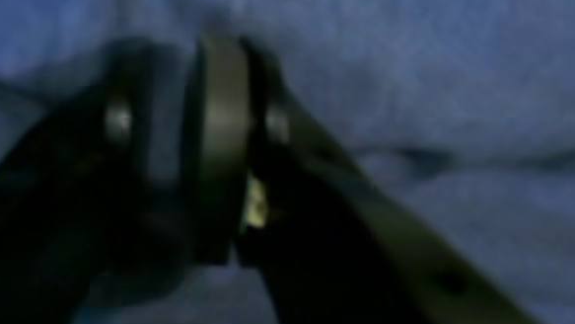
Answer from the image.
The distance from the camera to the point at (535, 22) comes out to 0.206 meters.
The image puts the point at (27, 101) at a depth of 0.130 meters.
From the lens, the point at (95, 21) is about 0.134 meters away.
Between the point at (533, 235) and the point at (274, 27), the object deeper in the scene is the point at (533, 235).
Of the point at (169, 1) and the point at (466, 216), nearest the camera position is the point at (169, 1).
The direct distance between the point at (535, 22) and the point at (274, 27) works out to 0.103 meters.
The Euclidean distance from the point at (169, 1) to the point at (466, 216) measures 0.131 meters.
